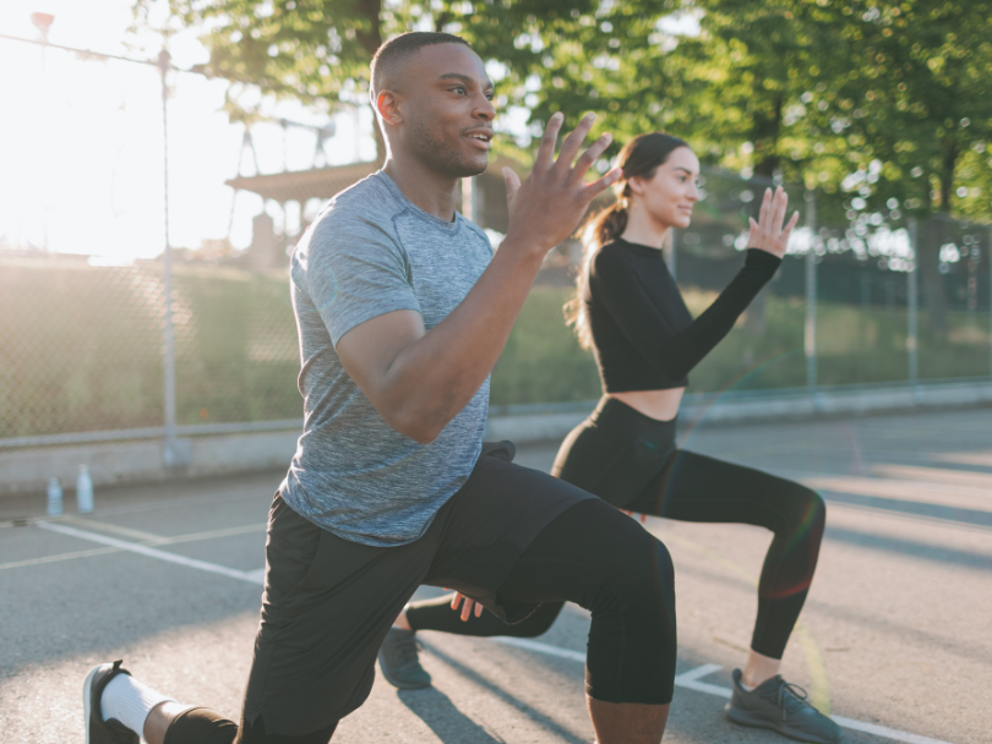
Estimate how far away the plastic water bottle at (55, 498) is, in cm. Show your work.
Edge pixels: (54, 477), (54, 515)
True span ≈ 31.2 cm
Apparent span = 515 - 477 = 38 px
Focal length ≈ 850 px
Distance from the camera = focal length × true span / apparent span = 850 × 31.2 / 38 = 697.9 cm
